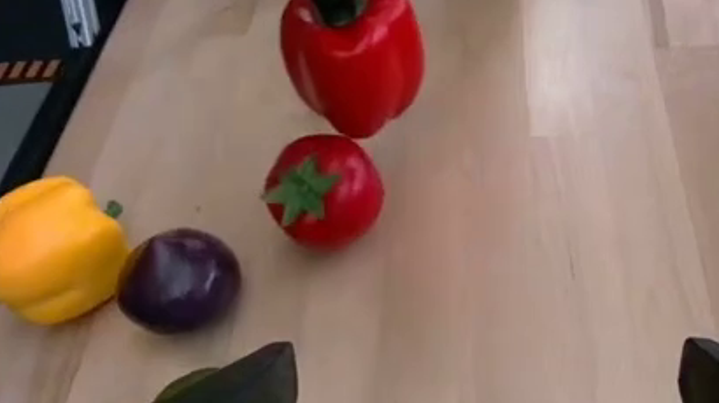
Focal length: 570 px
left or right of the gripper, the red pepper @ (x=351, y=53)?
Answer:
Left, that's it.
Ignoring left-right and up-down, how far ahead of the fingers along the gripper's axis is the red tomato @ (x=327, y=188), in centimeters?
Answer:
Looks like 23.0 centimeters.
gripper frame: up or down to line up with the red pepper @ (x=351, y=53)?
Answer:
Go up.
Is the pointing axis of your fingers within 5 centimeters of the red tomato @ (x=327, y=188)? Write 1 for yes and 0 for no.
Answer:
0
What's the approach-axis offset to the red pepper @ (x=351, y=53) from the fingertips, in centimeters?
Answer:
It's 22.2 centimeters.
